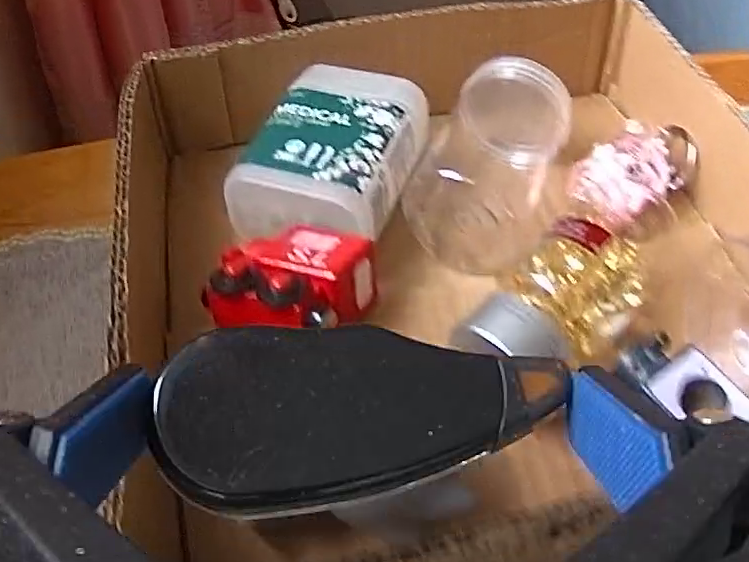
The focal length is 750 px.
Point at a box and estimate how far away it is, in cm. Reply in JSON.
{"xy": [190, 108], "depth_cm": 34.9}
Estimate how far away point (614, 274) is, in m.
0.247
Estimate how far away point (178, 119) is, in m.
0.352
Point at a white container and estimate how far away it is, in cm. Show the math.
Pixel: (340, 144)
Edge pixels: (262, 127), (398, 197)
Span in the image = sqrt((398 - 262)^2 + (197 - 127)^2) = 153 px
Actual span: about 6.4 cm
Distance from the camera = focal length * actual span / span in the image = 750 * 6.4 / 153 = 31.4 cm
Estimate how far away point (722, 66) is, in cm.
44.0
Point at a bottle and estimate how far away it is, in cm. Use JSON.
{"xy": [568, 306], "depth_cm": 24.0}
